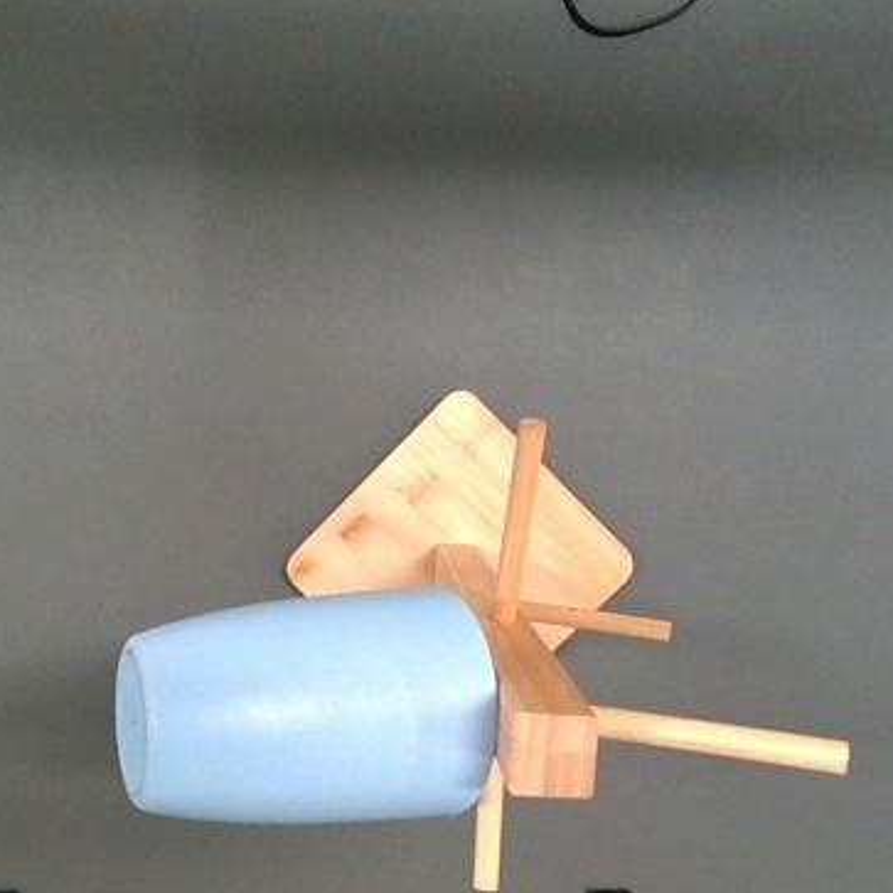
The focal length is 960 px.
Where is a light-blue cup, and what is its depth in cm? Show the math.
Pixel: (333, 707)
Edges: (115, 723), (496, 697)
Apparent size = √((496 − 115)² + (723 − 697)²) = 382 px
Actual size ≈ 11.3 cm
Depth = focal length × actual size ÷ apparent size = 960 × 11.3 ÷ 382 = 28.4 cm
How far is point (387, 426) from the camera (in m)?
0.60
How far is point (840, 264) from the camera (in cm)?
57.4
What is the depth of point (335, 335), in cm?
58.9
